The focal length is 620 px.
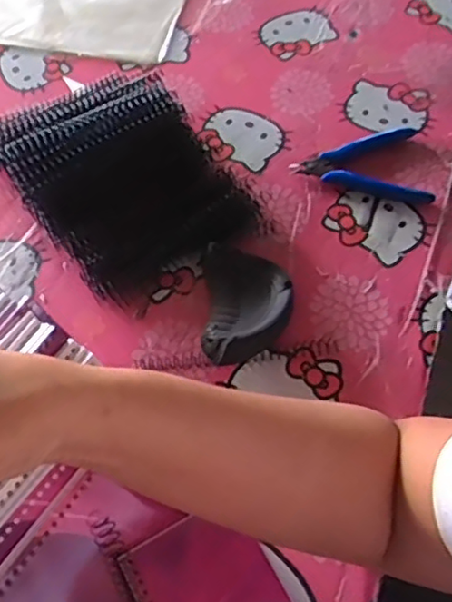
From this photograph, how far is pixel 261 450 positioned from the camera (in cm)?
30.3

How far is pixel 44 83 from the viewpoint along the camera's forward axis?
2.066 feet

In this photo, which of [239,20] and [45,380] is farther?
[239,20]

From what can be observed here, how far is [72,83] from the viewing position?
628mm

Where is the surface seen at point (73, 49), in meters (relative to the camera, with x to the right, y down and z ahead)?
(-0.168, -0.276, 0.659)

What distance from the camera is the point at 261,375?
473mm

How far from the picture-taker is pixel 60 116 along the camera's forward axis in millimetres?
545

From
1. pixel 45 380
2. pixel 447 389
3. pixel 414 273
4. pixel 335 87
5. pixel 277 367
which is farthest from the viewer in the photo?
pixel 447 389

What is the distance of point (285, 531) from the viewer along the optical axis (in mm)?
331

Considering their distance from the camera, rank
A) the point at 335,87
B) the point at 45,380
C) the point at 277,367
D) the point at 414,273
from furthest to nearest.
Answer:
the point at 335,87
the point at 414,273
the point at 277,367
the point at 45,380

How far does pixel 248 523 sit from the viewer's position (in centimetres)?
32.2

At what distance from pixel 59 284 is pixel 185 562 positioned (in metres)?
0.24

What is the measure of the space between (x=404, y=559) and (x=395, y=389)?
14.0cm

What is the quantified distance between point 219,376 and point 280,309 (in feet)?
0.22

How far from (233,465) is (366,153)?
37.9 cm

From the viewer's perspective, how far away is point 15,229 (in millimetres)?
535

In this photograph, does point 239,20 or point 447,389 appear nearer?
point 239,20

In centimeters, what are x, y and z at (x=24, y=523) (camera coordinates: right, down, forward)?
(-11.9, 13.1, 37.0)

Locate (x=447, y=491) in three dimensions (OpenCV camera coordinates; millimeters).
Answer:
(105, 90, 309)

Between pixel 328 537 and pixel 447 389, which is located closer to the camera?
pixel 328 537

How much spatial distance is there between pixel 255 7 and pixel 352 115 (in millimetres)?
190

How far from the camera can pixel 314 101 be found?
620 mm
